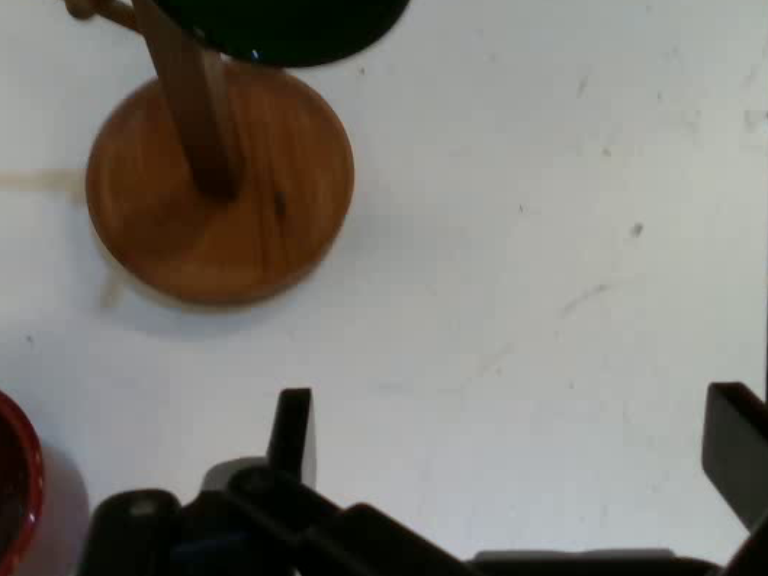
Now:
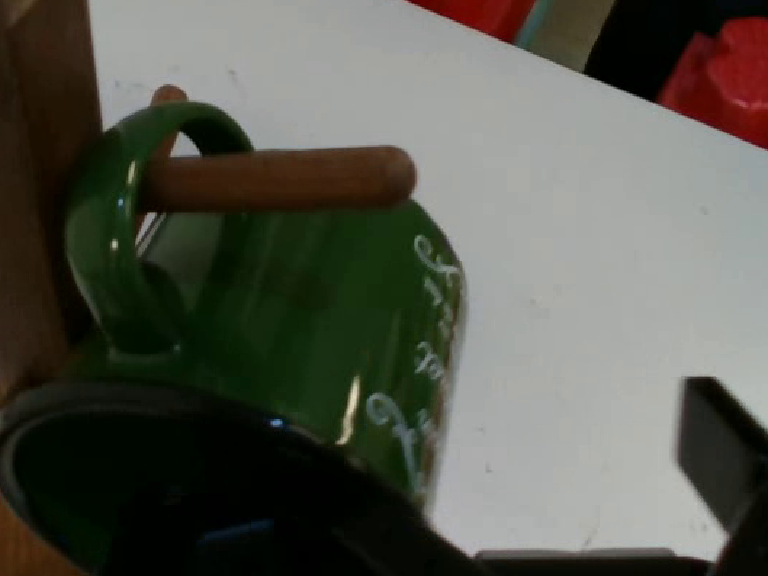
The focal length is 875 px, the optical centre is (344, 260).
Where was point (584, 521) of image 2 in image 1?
[576, 72]
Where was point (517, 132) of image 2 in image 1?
out of view
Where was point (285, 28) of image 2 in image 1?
out of view
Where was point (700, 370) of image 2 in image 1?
out of view
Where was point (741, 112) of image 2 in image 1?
out of view
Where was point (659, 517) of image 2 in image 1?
[636, 54]
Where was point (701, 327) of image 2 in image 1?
out of view
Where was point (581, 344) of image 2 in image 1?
out of view
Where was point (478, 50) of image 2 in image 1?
out of view
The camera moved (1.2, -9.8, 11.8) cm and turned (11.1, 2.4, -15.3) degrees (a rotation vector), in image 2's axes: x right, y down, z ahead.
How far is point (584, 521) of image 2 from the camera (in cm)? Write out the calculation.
Same point in image 1: (576, 72)
Lens distortion: small
Without the rotation = (576, 72) rotated by (-11.1, -2.4, 15.3) degrees = (552, 304)
Parallax in y = 304 - 521 = -217 px
Pixels from centre = 304 - 260 = 44 px
Depth = (focal length * move down - pixels from centre * move ahead) / parallax = (875 * (-9.8) - 44 * 11.8) / (-217) = (-8575 - 519.2) / (-217) = -9094.2 / (-217) = 41.9 cm
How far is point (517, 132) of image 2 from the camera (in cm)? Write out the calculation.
Same point in image 1: out of view, so can't triangulate
Depth by eye: about 57.1 cm
